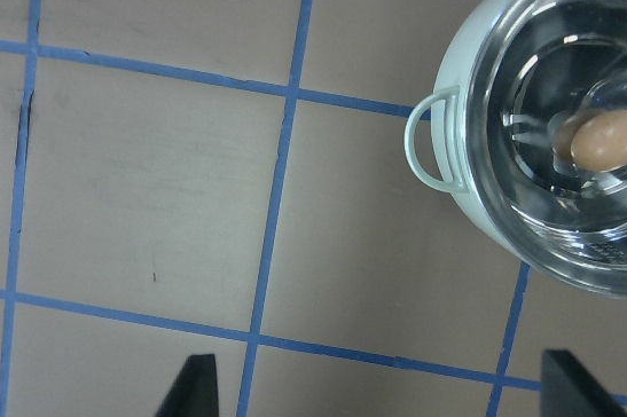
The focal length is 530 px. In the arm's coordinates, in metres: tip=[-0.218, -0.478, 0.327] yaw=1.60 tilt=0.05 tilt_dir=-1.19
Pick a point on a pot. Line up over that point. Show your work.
Pot: pixel (584, 42)
Spot straight below the gripper: (362, 191)
Error right in the image ≈ 0.175 m
Error up in the image ≈ 0.127 m
Image right, in the arm's axes = (cos(yaw), sin(yaw)) = (cos(1.60), sin(1.60)) = (-0.029, 1.000)
Image up, in the arm's axes = (-sin(yaw), cos(yaw)) = (-1.000, -0.029)
Move = error right × image right + error up × image up = 0.175 × (-0.029, 1.000) + 0.127 × (-1.000, -0.029) = (-0.132, 0.171) m
Goal = tip + move = (-0.218, -0.478) + (-0.132, 0.171) = (-0.350, -0.307) m
Length of the move = √((-0.132)² + 0.171²) = 0.216 m
Lined up before moving (within 0.02 m)? 0.216 ≥ 0.02, so no
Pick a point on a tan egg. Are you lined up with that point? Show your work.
Tan egg: pixel (611, 138)
Spot straight below the gripper: (362, 191)
Error right in the image ≈ 0.187 m
Error up in the image ≈ 0.053 m
Image right, in the arm's axes = (cos(yaw), sin(yaw)) = (cos(1.60), sin(1.60)) = (-0.029, 1.000)
Image up, in the arm's axes = (-sin(yaw), cos(yaw)) = (-1.000, -0.029)
Move = error right × image right + error up × image up = 0.187 × (-0.029, 1.000) + 0.053 × (-1.000, -0.029) = (-0.058, 0.185) m
Goal = tip + move = (-0.218, -0.478) + (-0.058, 0.185) = (-0.276, -0.293) m
Length of the move = √((-0.058)² + 0.185²) = 0.194 m
Lined up (within 0.02 m)? 0.194 ≥ 0.02, so no
